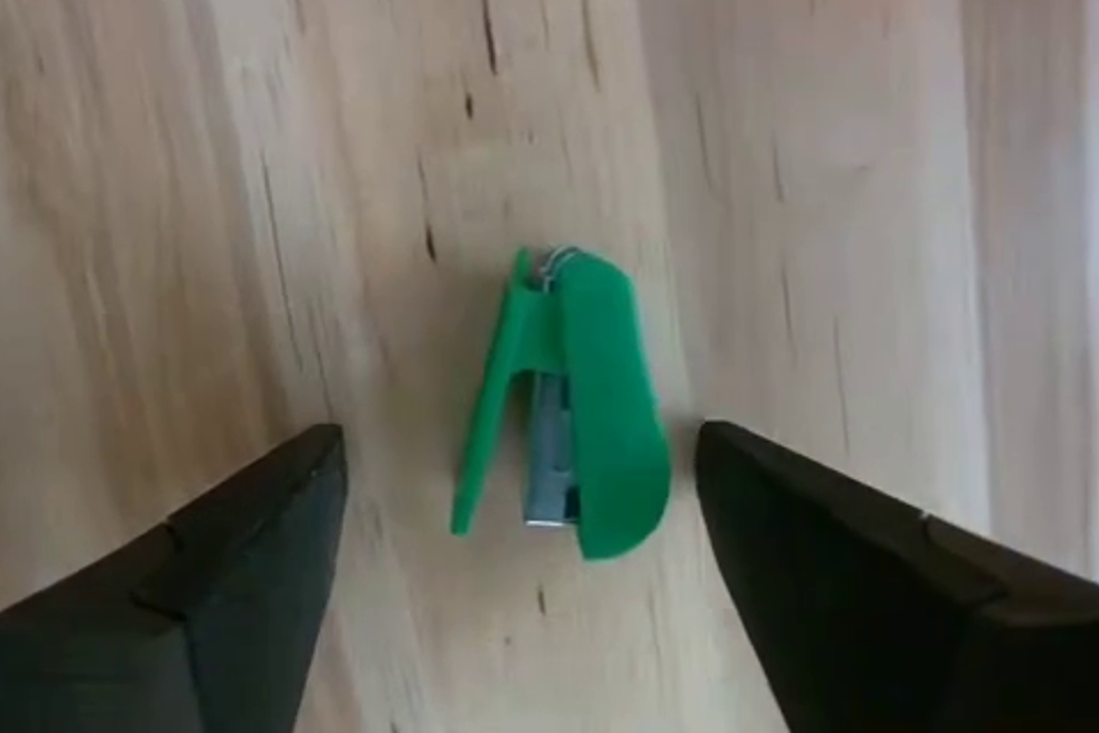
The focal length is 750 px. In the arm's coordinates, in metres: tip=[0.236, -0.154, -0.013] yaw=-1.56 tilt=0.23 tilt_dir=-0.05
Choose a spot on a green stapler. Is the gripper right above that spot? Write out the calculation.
Green stapler: at (570, 402)
Spot straight below the gripper: (534, 450)
Gap right in the picture ≈ 0.003 m
Gap up in the picture ≈ 0.009 m
Picture right, in the arm's axes = (cos(yaw), sin(yaw)) = (cos(-1.56), sin(-1.56)) = (0.011, -1.000)
Picture up, in the arm's axes = (-sin(yaw), cos(yaw)) = (1.000, 0.011)
Move = gap right * picture right + gap up * picture up = 0.003 * (0.011, -1.000) + 0.009 * (1.000, 0.011) = (0.009, -0.003) m
Goal = tip + move = (0.236, -0.154) + (0.009, -0.003) = (0.245, -0.157) m
Length of the move = sqrt(0.009^2 + (-0.003)^2) = 0.009 m
Lined up (within 0.02 m)? 0.009 < 0.02, so yes
